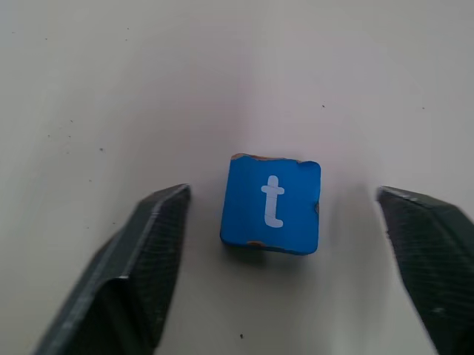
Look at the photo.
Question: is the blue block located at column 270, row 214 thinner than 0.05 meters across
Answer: yes

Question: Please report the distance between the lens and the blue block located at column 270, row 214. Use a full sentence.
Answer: The distance from the camera to the blue block located at column 270, row 214 is 9.5 centimeters.

